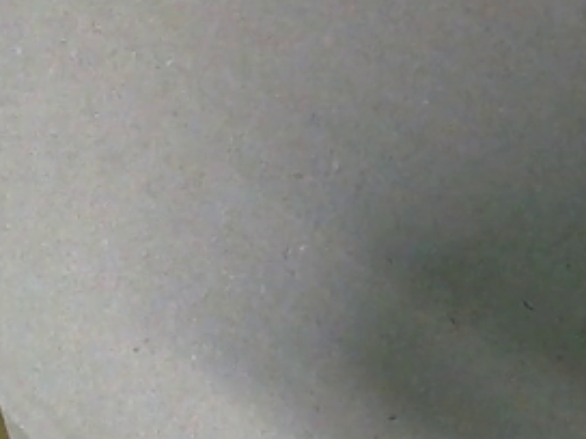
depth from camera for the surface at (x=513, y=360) 11.2 centimeters
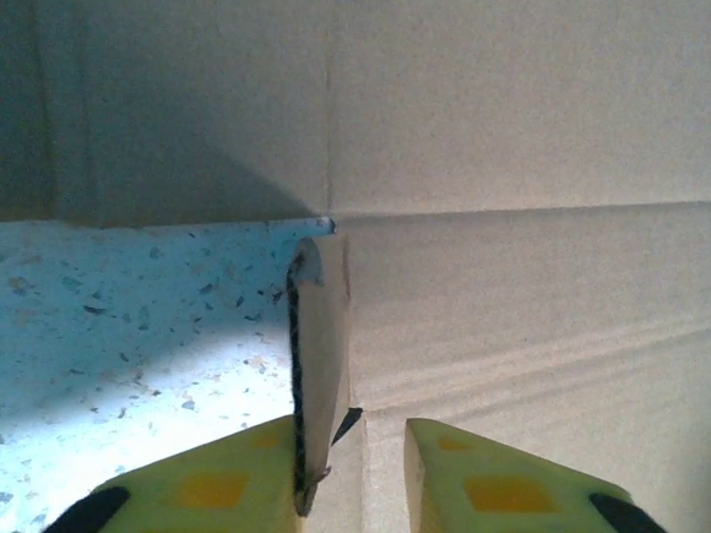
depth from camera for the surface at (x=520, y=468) 6.9 centimeters
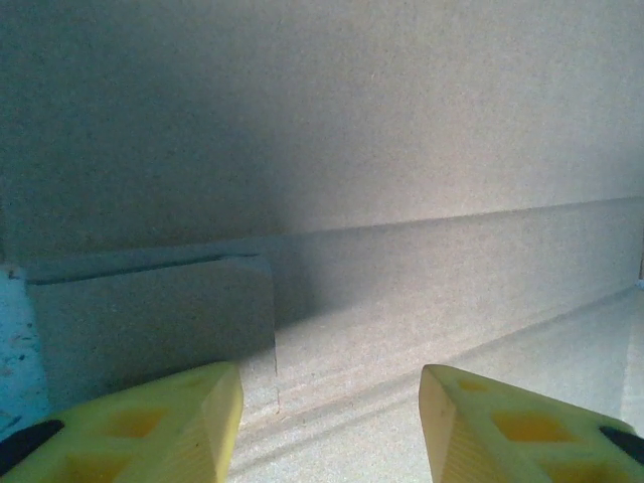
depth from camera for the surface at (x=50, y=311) 7.6 centimeters
